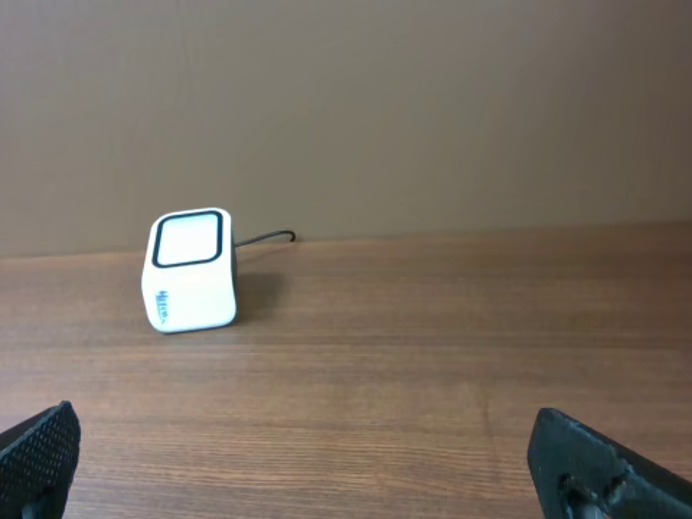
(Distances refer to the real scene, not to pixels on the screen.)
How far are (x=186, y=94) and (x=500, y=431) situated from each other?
0.493 meters

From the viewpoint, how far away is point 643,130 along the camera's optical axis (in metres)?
0.558

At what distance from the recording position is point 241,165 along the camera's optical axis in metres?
0.595

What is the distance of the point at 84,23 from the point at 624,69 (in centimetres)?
61.2

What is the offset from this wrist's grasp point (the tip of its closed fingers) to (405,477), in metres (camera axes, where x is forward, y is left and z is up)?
(0.203, -0.046, -0.103)

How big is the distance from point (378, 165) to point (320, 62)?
13.9 centimetres

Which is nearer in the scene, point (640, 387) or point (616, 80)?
point (640, 387)

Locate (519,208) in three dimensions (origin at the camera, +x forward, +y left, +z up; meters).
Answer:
(0.610, -0.217, 0.065)

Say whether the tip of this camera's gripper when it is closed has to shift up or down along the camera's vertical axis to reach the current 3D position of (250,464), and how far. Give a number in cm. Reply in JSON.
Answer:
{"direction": "down", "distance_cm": 10.4}

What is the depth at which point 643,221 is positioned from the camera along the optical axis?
24.05 inches

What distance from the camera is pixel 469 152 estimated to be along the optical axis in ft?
1.893

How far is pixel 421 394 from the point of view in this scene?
36.2 centimetres

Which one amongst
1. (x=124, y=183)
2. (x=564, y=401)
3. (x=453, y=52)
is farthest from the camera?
(x=124, y=183)

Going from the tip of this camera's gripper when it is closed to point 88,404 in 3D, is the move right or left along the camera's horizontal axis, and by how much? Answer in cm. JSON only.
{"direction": "left", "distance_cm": 20.6}

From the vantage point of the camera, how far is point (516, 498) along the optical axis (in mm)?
282

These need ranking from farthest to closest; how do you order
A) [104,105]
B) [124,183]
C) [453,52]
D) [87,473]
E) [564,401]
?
[124,183]
[104,105]
[453,52]
[564,401]
[87,473]

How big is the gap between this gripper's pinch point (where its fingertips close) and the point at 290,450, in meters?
0.247

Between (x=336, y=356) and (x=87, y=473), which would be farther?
(x=336, y=356)

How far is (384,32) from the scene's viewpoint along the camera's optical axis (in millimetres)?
516

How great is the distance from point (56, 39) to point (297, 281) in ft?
1.354

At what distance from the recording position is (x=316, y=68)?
1.760 feet

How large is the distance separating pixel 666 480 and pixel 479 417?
0.286m

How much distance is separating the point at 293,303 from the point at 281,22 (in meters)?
0.312

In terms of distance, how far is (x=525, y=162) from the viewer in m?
0.581

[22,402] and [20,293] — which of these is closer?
[22,402]

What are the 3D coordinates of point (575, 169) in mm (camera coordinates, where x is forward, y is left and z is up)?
(583, -273, 108)

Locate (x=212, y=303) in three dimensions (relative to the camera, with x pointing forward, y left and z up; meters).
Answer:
(0.447, 0.131, -0.043)
